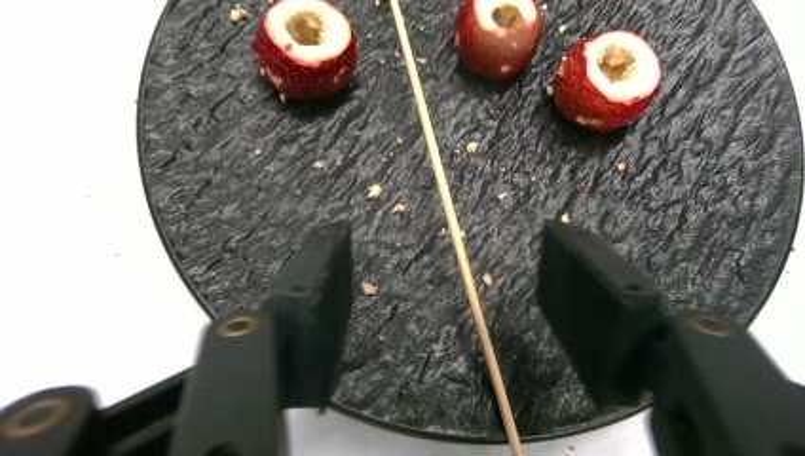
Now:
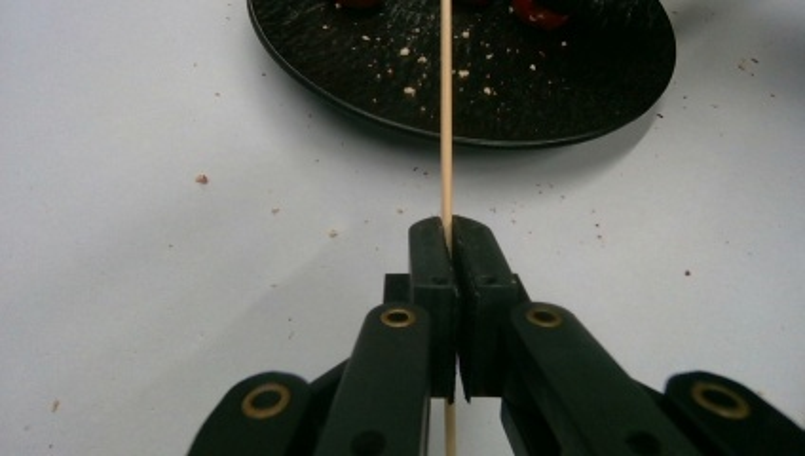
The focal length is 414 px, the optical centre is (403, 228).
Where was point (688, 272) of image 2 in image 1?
out of view
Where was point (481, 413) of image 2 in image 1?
out of view
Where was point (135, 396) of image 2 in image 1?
out of view
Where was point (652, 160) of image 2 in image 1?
hidden
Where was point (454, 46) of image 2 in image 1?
[452, 173]
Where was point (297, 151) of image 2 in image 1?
hidden
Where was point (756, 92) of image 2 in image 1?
out of view
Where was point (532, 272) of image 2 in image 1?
out of view
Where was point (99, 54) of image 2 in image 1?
out of view
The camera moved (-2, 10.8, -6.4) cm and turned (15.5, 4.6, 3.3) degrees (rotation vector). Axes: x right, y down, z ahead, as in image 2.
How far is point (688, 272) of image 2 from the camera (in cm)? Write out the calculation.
Same point in image 1: out of view, so can't triangulate
Estimated depth ≈ 15.6 cm
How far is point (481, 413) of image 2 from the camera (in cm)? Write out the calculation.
Same point in image 1: out of view, so can't triangulate
Estimated depth ≈ 11.3 cm
